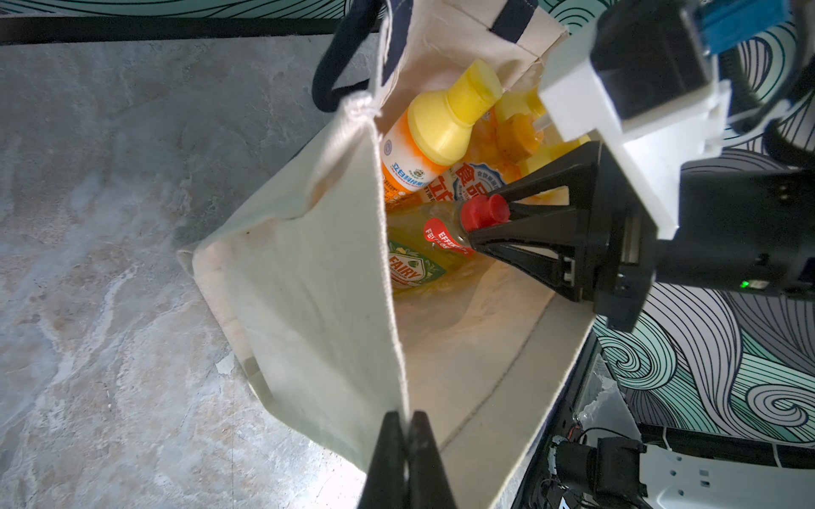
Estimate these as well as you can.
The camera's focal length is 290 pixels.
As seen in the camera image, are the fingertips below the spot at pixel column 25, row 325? Yes.
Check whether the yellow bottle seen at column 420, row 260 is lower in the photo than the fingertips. No.
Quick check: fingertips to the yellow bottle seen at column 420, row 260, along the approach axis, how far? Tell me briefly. 17.3 centimetres along the approach axis.
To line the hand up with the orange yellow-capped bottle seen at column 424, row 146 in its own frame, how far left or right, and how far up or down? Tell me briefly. Move 1.7 centimetres right and 6.2 centimetres up.
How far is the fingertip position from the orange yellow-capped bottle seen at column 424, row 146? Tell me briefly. It measures 18.0 centimetres.
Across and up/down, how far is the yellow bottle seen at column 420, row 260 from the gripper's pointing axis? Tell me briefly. Move the gripper 1.7 centimetres right and 3.1 centimetres down.
